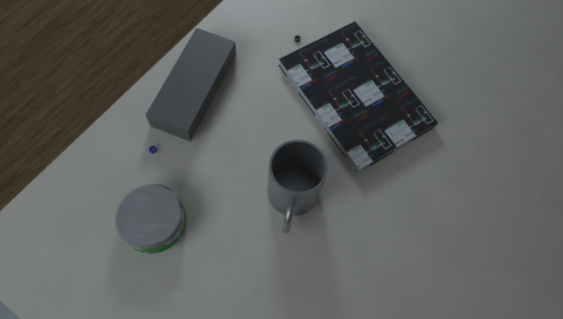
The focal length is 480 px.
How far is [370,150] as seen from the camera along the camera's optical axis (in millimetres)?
671

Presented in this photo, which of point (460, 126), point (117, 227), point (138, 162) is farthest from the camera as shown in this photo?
point (460, 126)

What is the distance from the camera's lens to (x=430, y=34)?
77.8 centimetres

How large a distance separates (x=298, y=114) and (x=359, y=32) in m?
0.171

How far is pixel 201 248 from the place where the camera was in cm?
62.3

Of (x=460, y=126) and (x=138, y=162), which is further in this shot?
(x=460, y=126)

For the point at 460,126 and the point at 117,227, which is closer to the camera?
the point at 117,227

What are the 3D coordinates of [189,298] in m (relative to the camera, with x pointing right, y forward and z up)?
(-0.114, 0.597, -0.173)

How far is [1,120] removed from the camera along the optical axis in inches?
40.46

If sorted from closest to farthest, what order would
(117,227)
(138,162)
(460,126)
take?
(117,227) < (138,162) < (460,126)

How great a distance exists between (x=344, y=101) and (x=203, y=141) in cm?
21.2

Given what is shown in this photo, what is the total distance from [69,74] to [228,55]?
584 mm

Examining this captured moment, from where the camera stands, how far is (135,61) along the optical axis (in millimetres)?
1302

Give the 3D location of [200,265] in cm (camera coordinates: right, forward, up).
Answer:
(-10.4, 61.4, -13.6)

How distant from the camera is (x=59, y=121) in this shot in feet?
3.889

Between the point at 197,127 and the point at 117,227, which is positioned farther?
the point at 197,127

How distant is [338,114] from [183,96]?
221 mm

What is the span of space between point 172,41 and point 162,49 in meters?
0.042

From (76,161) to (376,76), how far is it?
44.7 cm

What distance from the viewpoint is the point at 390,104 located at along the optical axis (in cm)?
70.2

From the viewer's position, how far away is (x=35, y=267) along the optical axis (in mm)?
604

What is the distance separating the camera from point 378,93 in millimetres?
708

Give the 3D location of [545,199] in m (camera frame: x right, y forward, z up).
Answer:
(0.376, 0.672, -0.057)
